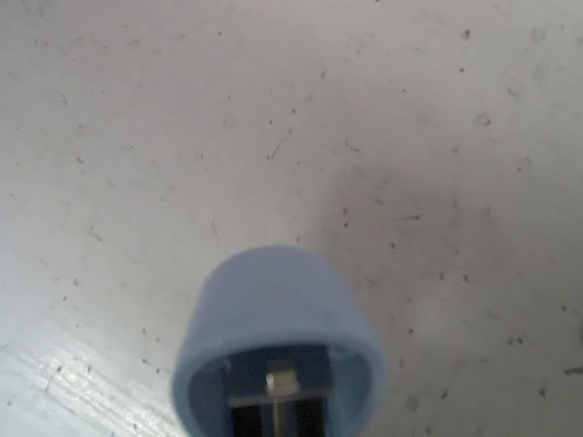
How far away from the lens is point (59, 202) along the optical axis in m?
0.121

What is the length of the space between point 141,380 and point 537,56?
142mm

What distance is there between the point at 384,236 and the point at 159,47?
0.281ft

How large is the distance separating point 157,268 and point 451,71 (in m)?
0.100

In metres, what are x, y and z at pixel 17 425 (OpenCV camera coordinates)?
(-0.076, 0.054, 0.114)

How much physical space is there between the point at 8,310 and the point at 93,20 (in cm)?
8.6

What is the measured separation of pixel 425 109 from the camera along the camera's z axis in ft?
0.396

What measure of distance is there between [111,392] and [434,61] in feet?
0.418

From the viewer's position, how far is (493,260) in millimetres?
115

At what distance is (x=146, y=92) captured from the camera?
12.4 centimetres

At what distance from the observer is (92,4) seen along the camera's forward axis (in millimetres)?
128

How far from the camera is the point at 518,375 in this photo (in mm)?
111

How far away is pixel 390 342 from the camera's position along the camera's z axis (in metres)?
0.113

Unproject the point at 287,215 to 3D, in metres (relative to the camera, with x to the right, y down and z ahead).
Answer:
(-0.001, -0.001, 0.118)

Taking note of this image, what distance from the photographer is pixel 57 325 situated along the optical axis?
0.117 m

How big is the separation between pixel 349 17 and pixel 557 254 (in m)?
0.086

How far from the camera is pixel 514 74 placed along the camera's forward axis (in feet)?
0.397

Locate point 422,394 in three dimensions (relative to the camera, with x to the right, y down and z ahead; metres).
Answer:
(0.035, 0.044, 0.112)
